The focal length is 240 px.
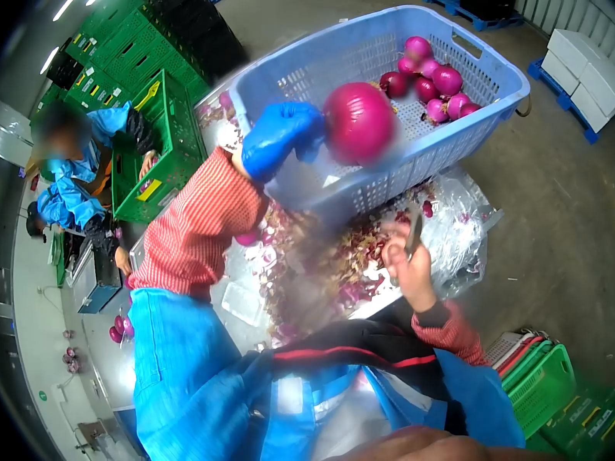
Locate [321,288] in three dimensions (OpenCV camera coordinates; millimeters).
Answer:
(31, 138, 546)

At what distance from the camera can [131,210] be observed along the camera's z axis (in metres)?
0.71

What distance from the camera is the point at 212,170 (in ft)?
0.74

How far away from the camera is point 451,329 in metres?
0.29

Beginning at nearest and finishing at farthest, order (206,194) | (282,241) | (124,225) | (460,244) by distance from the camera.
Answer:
(206,194)
(460,244)
(282,241)
(124,225)

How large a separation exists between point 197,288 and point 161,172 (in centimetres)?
53.6

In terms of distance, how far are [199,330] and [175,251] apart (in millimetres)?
98

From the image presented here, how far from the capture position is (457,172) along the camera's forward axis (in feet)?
1.76

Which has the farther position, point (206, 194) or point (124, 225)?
point (124, 225)

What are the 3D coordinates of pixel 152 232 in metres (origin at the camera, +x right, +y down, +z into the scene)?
(-0.197, 0.003, 0.251)

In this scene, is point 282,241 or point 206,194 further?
point 282,241

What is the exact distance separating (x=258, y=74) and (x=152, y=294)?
51.6 cm

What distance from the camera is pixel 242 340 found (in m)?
0.63

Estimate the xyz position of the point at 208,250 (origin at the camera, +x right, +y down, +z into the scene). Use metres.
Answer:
(-0.118, 0.023, 0.265)

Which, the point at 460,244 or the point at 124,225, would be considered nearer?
the point at 460,244

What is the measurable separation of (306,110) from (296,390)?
283 millimetres

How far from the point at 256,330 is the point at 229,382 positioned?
0.46 metres

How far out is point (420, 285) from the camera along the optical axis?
1.039ft

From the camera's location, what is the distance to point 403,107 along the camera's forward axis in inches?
24.02

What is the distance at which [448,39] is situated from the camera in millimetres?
368

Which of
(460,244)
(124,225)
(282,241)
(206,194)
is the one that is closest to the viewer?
(206,194)

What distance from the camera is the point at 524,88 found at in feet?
0.80

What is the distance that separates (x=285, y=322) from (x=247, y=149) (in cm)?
48.5
